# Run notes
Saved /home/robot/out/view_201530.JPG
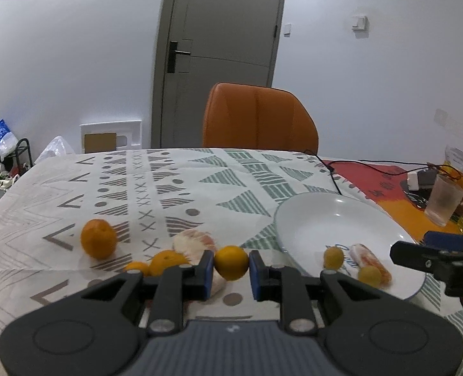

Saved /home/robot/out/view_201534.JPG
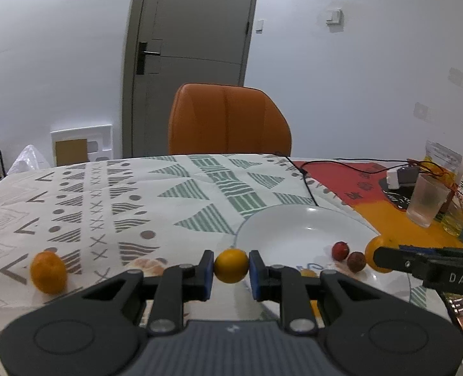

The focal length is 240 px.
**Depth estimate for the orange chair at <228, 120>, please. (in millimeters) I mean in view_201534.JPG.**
I'd say 831 millimetres.

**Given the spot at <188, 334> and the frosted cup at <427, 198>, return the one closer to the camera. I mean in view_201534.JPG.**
The spot at <188, 334> is nearer the lens.

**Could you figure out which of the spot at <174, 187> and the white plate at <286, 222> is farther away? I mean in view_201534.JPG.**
the spot at <174, 187>

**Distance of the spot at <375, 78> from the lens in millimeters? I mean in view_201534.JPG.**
Looks like 765 millimetres.

